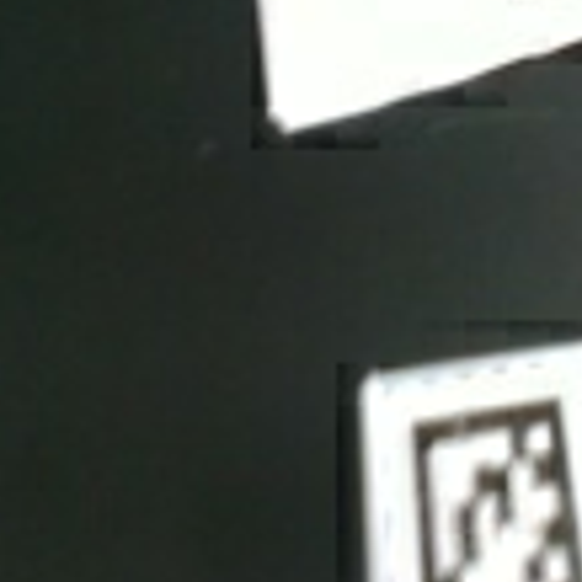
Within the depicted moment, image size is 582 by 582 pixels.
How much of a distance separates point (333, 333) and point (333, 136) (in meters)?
0.028

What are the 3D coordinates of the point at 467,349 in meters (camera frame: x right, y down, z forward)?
(0.030, 0.006, 0.143)

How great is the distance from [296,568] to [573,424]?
4.8 cm

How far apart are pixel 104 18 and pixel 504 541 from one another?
0.121 metres

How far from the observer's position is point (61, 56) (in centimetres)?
18.3

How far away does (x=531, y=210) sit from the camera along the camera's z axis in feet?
0.503

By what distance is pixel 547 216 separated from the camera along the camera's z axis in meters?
0.152

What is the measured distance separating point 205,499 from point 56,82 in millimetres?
69

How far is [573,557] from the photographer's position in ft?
0.308

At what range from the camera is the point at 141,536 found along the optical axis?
138mm

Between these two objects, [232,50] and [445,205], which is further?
[232,50]

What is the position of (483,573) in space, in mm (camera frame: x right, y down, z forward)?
(22, 18, 95)

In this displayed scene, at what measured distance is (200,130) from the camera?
171 millimetres

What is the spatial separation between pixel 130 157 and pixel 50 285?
0.070 feet

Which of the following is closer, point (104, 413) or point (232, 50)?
point (104, 413)

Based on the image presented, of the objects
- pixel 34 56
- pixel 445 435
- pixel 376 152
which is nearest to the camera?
pixel 445 435

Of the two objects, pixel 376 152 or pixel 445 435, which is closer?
pixel 445 435

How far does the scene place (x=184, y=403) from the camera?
14.6cm

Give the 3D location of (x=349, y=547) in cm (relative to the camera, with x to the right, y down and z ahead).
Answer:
(0.9, 2.3, 13.2)

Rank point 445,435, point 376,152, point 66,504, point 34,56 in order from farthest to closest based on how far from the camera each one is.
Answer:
1. point 34,56
2. point 376,152
3. point 66,504
4. point 445,435

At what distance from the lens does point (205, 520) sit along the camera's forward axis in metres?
0.137

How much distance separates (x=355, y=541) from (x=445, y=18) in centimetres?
7.3

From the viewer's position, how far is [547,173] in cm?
15.6
